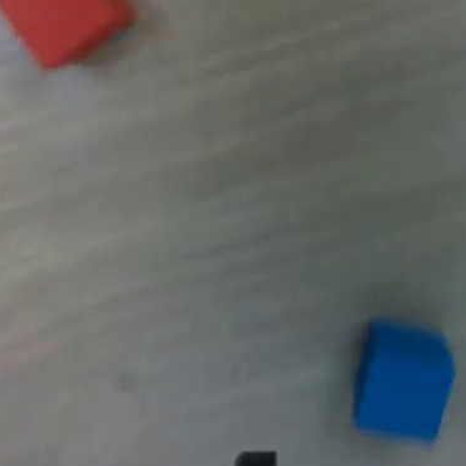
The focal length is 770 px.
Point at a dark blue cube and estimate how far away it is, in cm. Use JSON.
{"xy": [406, 377], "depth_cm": 23.6}
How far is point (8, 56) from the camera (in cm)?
23.4
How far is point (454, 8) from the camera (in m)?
0.232
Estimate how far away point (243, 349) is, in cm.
25.8
